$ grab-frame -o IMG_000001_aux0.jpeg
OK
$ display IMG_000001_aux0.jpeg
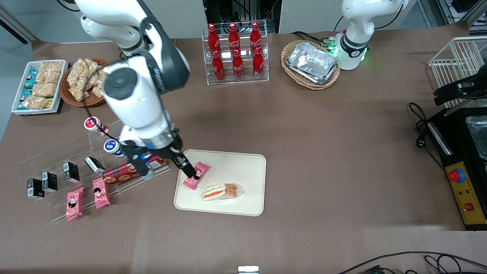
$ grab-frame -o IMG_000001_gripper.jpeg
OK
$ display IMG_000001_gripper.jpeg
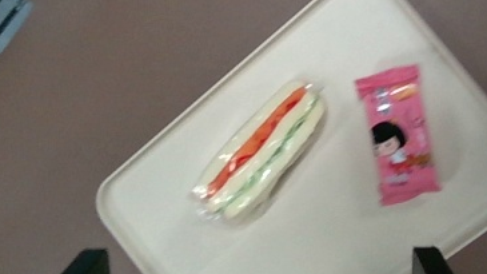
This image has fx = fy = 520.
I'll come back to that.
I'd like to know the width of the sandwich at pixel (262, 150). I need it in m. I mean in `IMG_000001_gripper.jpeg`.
0.060
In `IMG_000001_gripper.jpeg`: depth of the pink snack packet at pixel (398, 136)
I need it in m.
0.452
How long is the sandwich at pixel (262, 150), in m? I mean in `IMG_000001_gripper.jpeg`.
0.167
